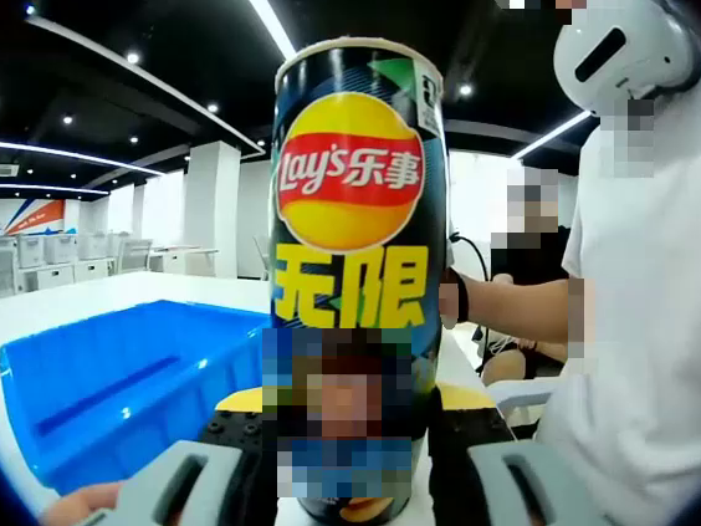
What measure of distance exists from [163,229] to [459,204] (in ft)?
18.71

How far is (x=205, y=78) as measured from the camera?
7.089 ft

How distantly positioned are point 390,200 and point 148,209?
20.710 ft

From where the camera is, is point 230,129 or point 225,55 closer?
point 225,55

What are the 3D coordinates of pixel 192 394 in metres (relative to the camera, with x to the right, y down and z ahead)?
(-0.080, 0.066, 0.101)

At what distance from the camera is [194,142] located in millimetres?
3762

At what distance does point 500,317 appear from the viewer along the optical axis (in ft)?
0.99

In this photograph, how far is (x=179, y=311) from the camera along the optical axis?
245mm

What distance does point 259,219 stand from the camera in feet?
15.65

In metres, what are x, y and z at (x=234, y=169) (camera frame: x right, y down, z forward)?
(-2.056, -1.642, 4.100)

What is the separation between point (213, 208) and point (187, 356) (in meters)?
4.06

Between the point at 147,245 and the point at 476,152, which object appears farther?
the point at 476,152

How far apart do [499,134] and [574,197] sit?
2.31 meters

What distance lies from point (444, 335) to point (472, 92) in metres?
3.40

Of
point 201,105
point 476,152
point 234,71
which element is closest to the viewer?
point 234,71

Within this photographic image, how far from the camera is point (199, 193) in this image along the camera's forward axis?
3.68 m

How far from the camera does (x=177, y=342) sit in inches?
9.78

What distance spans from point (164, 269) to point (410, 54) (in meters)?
2.99

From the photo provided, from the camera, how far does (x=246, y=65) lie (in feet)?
6.86

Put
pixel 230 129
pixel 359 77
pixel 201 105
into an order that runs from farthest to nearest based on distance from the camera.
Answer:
pixel 230 129
pixel 201 105
pixel 359 77

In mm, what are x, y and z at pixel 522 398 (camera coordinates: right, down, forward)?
(270, 214, 305)

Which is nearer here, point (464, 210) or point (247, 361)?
point (247, 361)

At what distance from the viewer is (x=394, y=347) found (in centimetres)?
7.1
